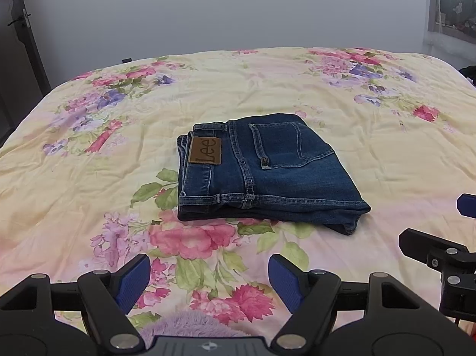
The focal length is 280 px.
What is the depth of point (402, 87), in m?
0.656
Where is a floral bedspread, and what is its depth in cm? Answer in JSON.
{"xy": [79, 192], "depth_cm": 46.3}
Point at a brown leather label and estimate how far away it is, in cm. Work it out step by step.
Position in the image: (206, 150)
Endpoints: (190, 149), (221, 151)
Size in pixels = √((221 − 190)² + (151 − 149)²) = 31 px
True size ≈ 5.1 cm
Distance from the camera = focal length × true size / size in pixels = 280 × 5.1 / 31 = 46.1 cm
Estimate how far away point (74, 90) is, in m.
0.874
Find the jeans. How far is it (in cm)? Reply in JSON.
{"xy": [278, 170], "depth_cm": 40.3}
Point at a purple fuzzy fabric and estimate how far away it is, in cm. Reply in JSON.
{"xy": [189, 322], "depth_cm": 28.7}
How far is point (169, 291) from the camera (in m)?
0.322
